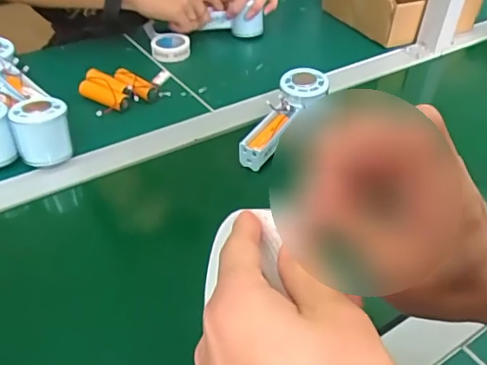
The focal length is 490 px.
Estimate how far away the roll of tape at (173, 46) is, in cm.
73.7
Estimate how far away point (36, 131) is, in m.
0.502
